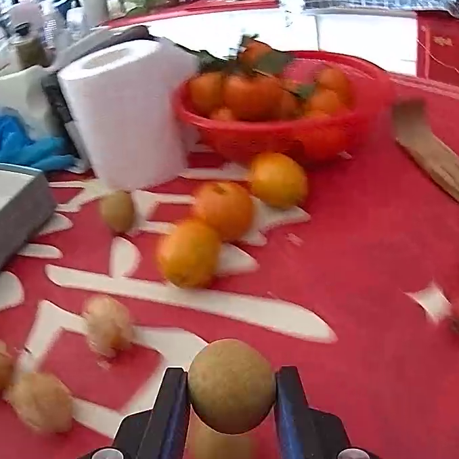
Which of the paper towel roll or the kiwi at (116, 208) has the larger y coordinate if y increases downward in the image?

the kiwi

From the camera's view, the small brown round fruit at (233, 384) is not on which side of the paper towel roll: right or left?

left

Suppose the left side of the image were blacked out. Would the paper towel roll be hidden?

yes

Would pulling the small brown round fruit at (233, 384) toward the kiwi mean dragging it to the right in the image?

no

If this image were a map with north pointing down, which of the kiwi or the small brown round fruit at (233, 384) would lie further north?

the small brown round fruit

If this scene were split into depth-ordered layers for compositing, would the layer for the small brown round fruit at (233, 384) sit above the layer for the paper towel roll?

yes

